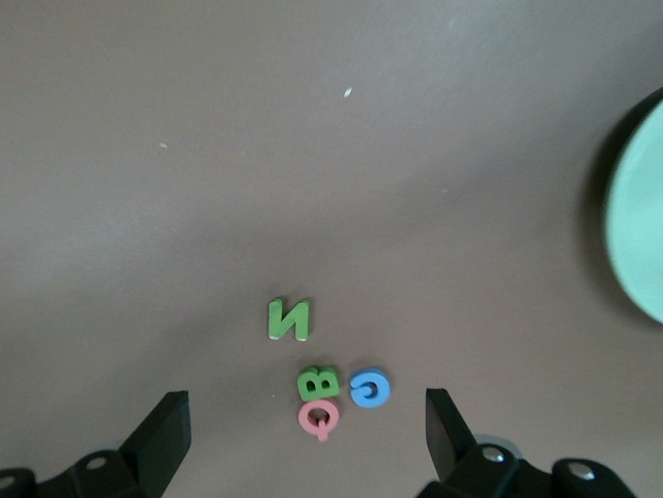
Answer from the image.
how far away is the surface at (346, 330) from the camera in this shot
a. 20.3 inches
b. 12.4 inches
b. 12.4 inches
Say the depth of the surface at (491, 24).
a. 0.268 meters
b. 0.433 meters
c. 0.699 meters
a. 0.268 meters
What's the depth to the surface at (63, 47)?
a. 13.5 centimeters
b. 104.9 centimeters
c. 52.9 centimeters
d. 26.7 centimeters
d. 26.7 centimeters
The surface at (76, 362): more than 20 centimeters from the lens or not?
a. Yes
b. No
a. Yes
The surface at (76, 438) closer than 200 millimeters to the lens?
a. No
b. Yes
a. No
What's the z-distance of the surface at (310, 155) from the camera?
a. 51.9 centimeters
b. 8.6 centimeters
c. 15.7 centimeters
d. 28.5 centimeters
d. 28.5 centimeters
